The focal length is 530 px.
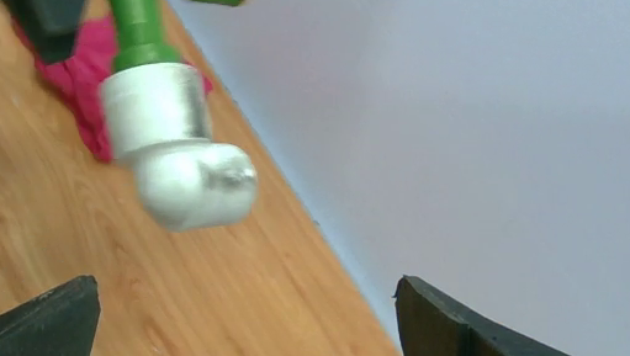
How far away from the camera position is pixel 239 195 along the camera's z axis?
0.625 ft

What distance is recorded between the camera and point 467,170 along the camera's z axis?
69.6cm

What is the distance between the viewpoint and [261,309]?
0.595m

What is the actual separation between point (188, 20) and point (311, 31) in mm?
228

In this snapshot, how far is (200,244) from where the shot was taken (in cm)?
58.7

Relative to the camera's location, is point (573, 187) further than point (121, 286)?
Yes

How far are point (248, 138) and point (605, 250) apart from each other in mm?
480

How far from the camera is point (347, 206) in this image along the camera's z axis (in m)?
0.782

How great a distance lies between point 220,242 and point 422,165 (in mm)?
290

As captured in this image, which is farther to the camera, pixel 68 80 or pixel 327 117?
pixel 327 117

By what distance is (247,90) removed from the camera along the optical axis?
2.736 ft

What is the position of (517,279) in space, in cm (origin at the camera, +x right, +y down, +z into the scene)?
(25.4, 12.9, 68.6)

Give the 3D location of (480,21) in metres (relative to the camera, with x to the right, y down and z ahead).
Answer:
(0.194, -0.185, 0.666)

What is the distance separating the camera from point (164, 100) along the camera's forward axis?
0.181 metres

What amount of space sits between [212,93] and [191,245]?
0.957 feet

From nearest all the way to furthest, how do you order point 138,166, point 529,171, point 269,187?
point 138,166
point 529,171
point 269,187

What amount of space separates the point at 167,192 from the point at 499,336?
0.382ft

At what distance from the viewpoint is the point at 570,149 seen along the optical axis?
0.639 metres

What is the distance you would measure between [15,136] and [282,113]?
0.402 m

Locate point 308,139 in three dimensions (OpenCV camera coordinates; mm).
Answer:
(-11, -55, 795)

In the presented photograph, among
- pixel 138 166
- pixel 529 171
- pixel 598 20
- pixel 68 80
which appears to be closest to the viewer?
pixel 138 166

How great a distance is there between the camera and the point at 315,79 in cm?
77.7
